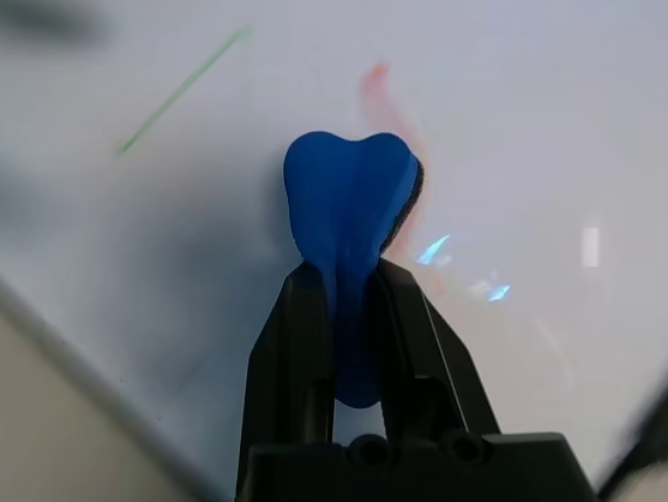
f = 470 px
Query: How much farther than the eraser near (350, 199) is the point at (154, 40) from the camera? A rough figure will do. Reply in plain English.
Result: The depth of the point at (154, 40) exceeds that of the eraser near (350, 199) by 7 cm.
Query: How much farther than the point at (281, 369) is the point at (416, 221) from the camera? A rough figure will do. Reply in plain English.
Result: The depth of the point at (416, 221) exceeds that of the point at (281, 369) by 9 cm.
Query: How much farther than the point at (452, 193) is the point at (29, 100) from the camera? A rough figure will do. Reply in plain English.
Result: The depth of the point at (29, 100) exceeds that of the point at (452, 193) by 3 cm.
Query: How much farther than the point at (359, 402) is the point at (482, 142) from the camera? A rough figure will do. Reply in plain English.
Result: The depth of the point at (482, 142) exceeds that of the point at (359, 402) by 4 cm.
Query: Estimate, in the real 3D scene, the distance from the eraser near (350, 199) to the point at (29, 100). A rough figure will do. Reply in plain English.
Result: A string stretched from the eraser near (350, 199) to the point at (29, 100) would measure 16 cm.
